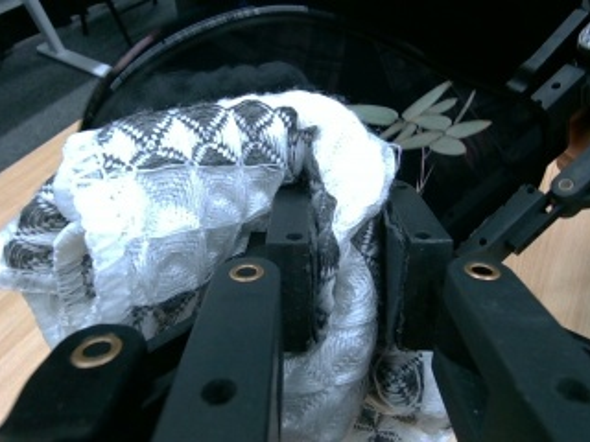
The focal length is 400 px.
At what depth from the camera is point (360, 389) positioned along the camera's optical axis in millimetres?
91

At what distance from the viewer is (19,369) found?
0.30 m

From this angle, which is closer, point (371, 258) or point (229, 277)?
point (229, 277)

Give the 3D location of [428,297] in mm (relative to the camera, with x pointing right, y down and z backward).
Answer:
(27, 16, -81)

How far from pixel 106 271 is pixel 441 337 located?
0.236ft

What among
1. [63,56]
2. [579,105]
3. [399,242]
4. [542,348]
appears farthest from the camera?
[63,56]

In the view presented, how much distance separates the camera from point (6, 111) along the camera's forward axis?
64.66 inches

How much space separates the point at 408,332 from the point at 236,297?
40 mm

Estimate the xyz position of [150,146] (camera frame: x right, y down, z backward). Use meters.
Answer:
(-0.033, -0.017, -0.093)

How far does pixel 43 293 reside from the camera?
0.10m

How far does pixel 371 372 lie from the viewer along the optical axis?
95mm

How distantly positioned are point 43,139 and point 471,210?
5.629 feet

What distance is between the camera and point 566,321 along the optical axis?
28.7cm

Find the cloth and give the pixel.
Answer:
[172,185]

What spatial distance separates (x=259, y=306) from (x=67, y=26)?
244.0 cm

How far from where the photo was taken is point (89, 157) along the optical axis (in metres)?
0.09

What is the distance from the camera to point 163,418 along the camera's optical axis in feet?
0.15

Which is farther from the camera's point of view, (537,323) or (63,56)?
(63,56)
